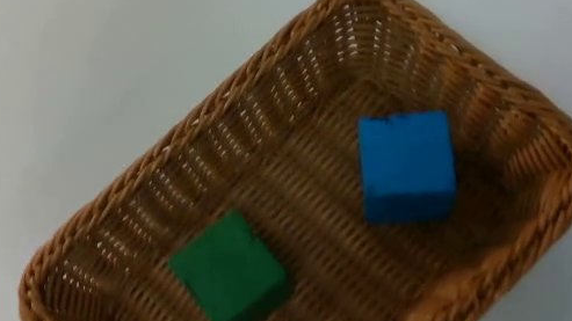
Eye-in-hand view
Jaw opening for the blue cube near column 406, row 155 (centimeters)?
4.9

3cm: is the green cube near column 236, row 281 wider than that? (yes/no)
Yes

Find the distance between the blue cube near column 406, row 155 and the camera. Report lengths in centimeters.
39.5

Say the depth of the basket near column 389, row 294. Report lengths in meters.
0.420

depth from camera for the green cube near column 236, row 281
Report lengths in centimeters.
38.1

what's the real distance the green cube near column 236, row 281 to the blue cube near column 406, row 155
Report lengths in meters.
0.118

